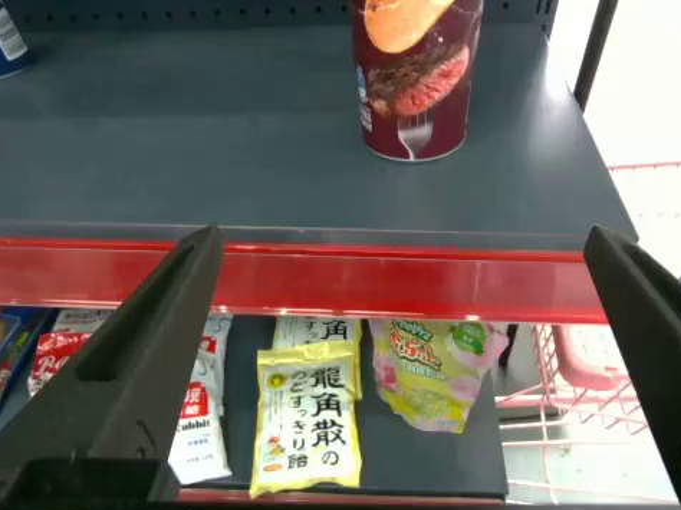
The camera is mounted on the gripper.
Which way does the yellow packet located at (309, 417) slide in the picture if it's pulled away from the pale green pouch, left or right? Left.
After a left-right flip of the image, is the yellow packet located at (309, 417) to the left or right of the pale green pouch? Right.
